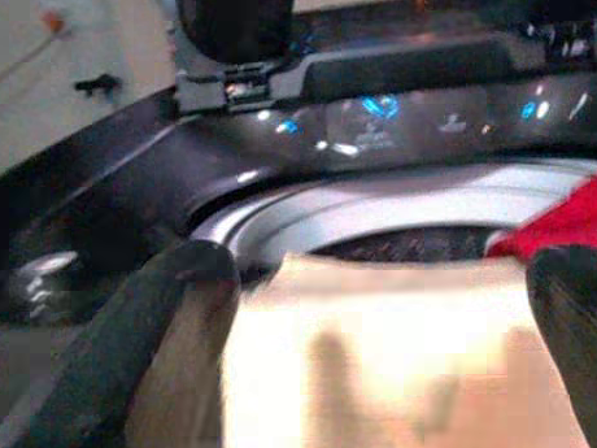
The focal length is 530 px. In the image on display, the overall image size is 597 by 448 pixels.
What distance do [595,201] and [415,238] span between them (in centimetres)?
48.1

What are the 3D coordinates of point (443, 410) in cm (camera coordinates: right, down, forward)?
(4.2, 5.4, 14.9)

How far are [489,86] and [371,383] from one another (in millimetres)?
416

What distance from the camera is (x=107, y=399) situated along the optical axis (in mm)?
62

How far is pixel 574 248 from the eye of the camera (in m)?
0.089

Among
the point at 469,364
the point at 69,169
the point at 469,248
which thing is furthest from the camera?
the point at 469,248

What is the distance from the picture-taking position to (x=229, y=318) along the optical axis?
0.342 ft

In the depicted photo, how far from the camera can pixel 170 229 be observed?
16.31 inches

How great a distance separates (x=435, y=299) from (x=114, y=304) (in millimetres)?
117

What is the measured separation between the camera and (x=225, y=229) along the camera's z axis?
0.490 metres

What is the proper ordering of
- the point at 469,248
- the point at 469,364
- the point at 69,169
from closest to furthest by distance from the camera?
the point at 469,364 → the point at 69,169 → the point at 469,248

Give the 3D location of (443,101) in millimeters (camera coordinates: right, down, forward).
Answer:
(143, -120, 504)

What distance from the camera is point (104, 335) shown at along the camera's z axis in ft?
0.233

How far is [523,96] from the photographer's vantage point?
0.490 metres

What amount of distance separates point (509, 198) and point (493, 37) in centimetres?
18.0

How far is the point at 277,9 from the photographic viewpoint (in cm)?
47.3

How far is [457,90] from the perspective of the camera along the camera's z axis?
49.9 centimetres

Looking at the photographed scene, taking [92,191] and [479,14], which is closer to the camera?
[92,191]

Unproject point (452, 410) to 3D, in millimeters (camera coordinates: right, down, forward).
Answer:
(44, 54, 148)

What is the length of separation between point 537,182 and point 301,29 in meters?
0.292

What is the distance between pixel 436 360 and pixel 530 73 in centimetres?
41.7

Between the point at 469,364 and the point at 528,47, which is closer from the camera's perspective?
the point at 469,364

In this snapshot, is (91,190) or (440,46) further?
(440,46)
